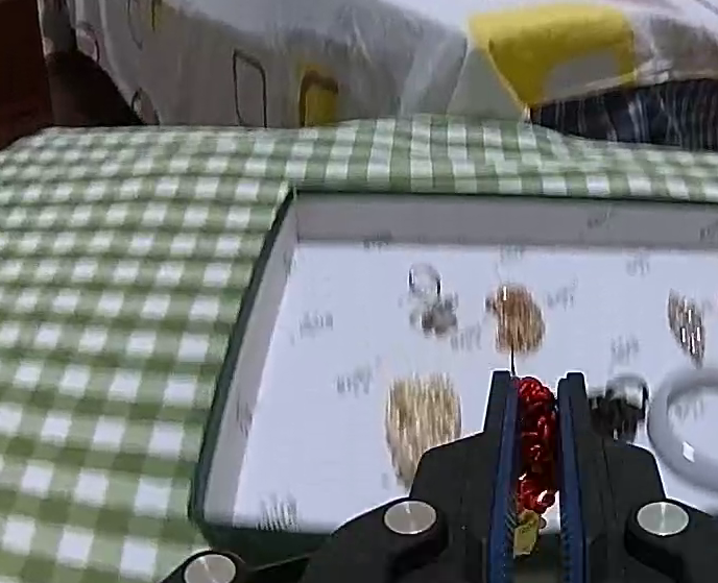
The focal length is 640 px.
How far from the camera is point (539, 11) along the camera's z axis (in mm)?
560

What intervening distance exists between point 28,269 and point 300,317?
0.188m

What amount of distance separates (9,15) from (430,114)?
177.3cm

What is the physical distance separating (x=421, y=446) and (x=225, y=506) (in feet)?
0.256

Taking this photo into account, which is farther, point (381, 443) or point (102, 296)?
point (102, 296)

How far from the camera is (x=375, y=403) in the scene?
27.8cm

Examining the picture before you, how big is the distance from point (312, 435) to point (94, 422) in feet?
0.340

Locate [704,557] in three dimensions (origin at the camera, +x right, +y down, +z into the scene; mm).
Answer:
(40, 34, 66)

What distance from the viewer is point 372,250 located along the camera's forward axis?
36.8 centimetres

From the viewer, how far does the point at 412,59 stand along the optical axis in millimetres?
565

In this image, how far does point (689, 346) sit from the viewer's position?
290 millimetres

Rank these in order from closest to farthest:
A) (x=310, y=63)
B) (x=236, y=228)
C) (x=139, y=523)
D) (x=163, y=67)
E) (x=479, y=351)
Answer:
(x=139, y=523)
(x=479, y=351)
(x=236, y=228)
(x=310, y=63)
(x=163, y=67)

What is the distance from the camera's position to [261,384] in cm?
29.0

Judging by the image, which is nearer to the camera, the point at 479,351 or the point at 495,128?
the point at 479,351

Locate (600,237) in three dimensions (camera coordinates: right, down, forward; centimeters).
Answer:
(14.0, -3.1, 35.6)

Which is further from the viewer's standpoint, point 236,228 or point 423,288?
point 236,228

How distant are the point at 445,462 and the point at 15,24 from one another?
83.95 inches

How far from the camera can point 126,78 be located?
138.9 centimetres

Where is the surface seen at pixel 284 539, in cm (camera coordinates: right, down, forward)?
(-2.8, 7.9, 19.8)

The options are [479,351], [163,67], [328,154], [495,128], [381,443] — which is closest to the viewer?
[381,443]

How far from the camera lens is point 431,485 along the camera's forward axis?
0.094 meters

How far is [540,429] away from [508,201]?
0.250 meters

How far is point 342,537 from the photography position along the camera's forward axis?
0.080 meters
